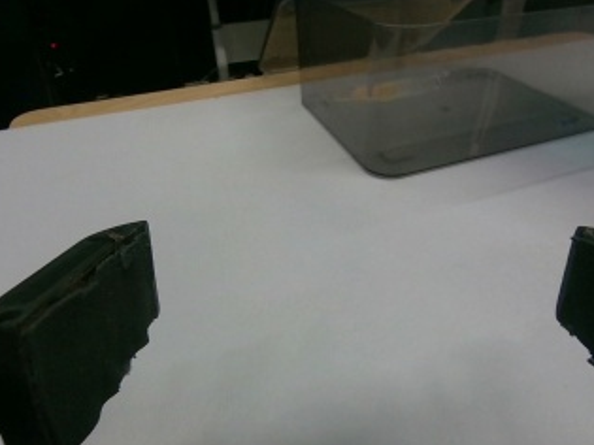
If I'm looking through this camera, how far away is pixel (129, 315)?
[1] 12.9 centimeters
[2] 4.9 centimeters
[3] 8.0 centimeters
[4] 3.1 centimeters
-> 3
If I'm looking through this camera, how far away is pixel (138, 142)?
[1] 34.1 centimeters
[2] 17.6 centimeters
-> 1
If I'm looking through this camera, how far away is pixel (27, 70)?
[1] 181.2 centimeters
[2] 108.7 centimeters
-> 2
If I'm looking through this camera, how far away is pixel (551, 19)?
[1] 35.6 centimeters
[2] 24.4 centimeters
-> 2
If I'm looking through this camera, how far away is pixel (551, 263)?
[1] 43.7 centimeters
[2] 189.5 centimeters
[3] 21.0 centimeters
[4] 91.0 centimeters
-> 3
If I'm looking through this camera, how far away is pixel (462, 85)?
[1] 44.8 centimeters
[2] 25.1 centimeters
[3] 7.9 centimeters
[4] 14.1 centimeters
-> 2
